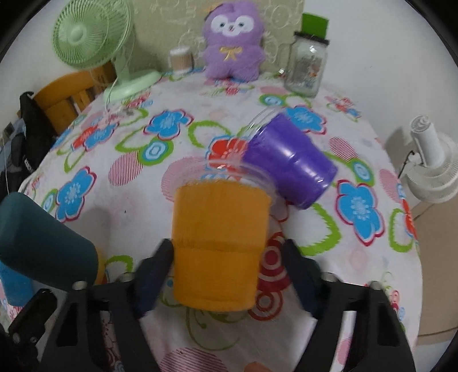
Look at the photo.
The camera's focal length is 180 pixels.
> If paint floods the photo upward from the bottom, does the orange cup at pixel (220, 243) stay clear of it longer than the purple cup at pixel (288, 163)?
no
> If the image is covered over from the bottom upward, is the purple cup at pixel (288, 163) hidden before the orange cup at pixel (220, 243)?
no
